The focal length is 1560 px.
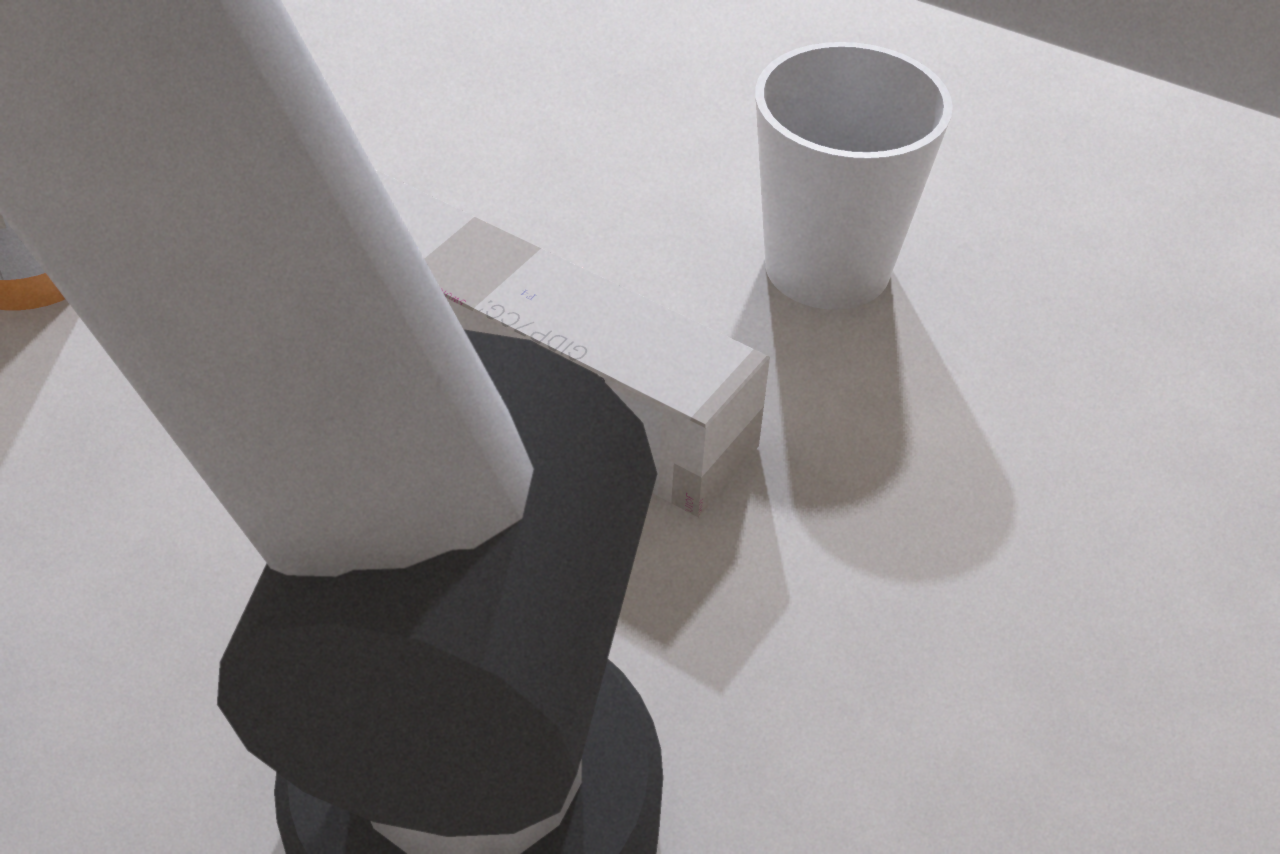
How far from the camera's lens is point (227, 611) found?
484 millimetres

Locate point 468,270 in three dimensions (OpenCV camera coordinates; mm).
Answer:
(-58, -53, 529)

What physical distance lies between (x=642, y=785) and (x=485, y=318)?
0.577 feet

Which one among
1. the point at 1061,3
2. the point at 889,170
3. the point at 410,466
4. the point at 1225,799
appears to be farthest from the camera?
the point at 889,170

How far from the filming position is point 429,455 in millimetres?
299

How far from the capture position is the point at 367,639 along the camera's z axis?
0.300 m

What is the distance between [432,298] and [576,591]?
70mm

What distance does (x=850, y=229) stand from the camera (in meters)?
0.551

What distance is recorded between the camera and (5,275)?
56.1 cm

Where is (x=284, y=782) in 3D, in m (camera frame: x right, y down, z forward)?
(-0.093, 0.093, 0.406)

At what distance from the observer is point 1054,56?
2.319 ft

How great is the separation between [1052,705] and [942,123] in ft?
0.660

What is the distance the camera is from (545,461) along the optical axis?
0.335 meters

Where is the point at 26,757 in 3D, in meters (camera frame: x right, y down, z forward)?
(-0.176, 0.095, 0.448)

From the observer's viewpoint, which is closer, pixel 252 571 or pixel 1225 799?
pixel 1225 799

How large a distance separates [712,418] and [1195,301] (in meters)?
0.224

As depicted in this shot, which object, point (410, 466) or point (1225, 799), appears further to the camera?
point (1225, 799)

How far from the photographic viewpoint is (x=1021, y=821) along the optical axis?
442 millimetres

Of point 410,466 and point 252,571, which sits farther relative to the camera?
point 252,571

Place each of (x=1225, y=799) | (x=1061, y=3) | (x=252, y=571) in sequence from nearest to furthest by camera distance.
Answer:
(x=1061, y=3), (x=1225, y=799), (x=252, y=571)

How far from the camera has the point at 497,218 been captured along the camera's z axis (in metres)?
0.618

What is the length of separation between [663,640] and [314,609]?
194 millimetres

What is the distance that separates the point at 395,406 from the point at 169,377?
4.1 centimetres
